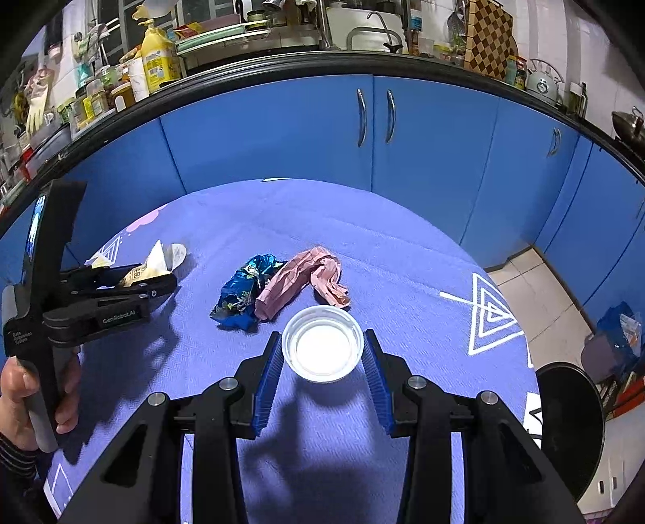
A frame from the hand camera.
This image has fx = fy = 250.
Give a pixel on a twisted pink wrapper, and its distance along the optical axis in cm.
[302, 282], 20.4 cm
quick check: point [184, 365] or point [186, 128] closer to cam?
point [184, 365]
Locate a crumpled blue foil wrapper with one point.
[244, 292]
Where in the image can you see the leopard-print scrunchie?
leopard-print scrunchie not found
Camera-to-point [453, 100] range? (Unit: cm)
37.8 cm
